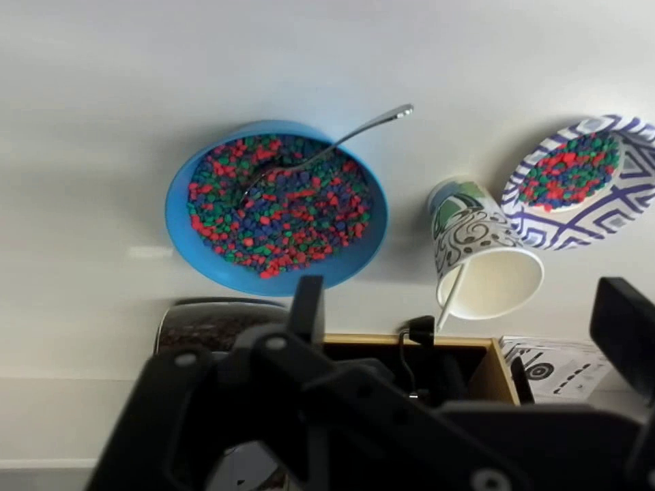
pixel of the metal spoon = 366,127
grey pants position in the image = Not in view
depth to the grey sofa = No grey sofa in this image
